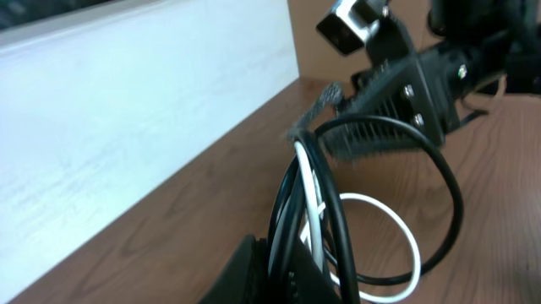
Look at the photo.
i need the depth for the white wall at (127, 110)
561 mm.

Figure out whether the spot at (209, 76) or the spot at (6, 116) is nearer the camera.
The spot at (6, 116).

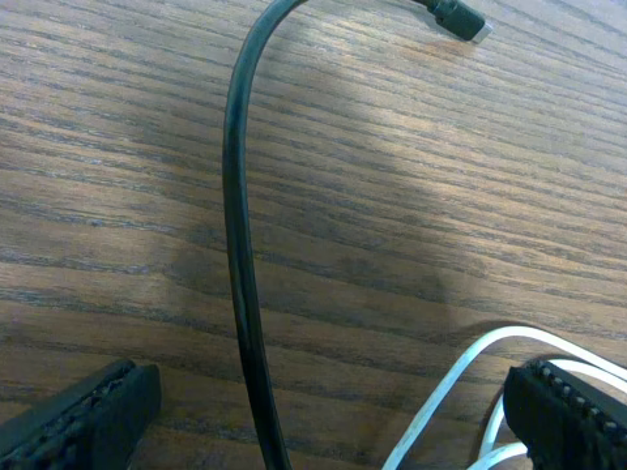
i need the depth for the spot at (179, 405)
106 mm.

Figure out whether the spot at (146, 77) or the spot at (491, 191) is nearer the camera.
The spot at (146, 77).

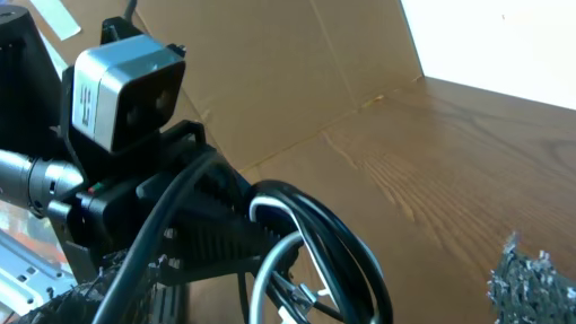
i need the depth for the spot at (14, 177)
226 mm.

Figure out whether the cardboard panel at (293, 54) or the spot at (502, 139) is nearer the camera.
The spot at (502, 139).

